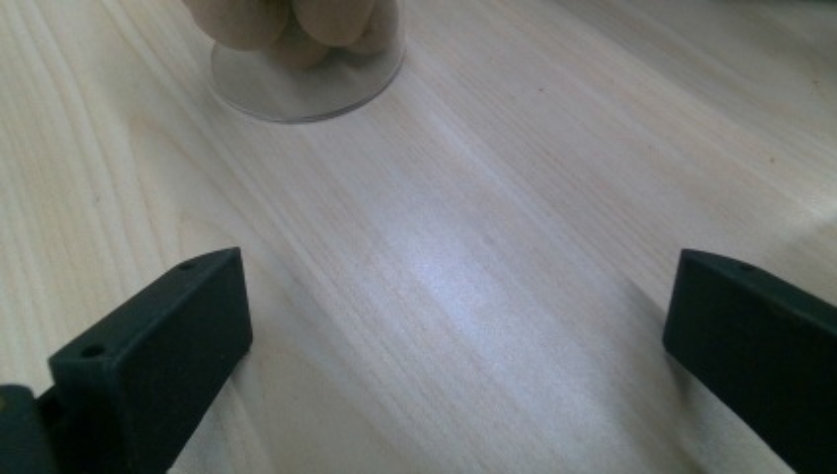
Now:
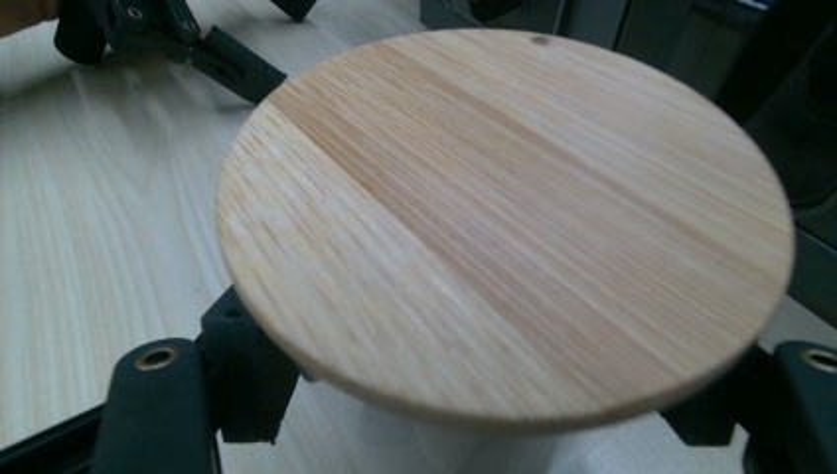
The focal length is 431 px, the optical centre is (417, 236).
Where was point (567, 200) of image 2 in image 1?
out of view
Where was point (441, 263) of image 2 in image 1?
out of view
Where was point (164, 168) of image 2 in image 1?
out of view
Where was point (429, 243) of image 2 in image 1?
out of view
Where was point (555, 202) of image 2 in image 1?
out of view
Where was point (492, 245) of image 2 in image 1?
out of view
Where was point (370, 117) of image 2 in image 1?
out of view
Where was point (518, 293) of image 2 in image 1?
out of view
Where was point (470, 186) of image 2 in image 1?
out of view
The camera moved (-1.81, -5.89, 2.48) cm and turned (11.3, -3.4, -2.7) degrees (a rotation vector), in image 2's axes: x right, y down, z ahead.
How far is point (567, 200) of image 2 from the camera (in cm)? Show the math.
Same point in image 1: out of view, so can't triangulate
Estimated depth ≈ 6.5 cm
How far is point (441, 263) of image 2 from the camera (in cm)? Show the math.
Same point in image 1: out of view, so can't triangulate
Estimated depth ≈ 5.9 cm
